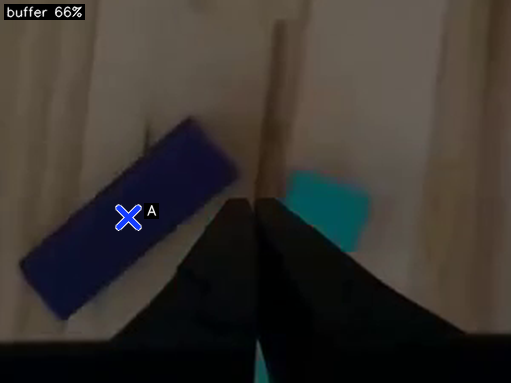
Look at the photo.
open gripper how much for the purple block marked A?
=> approx. 2.4 centimeters
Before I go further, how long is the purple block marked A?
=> approx. 7.4 centimeters
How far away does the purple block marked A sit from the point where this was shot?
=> approx. 17.3 centimeters
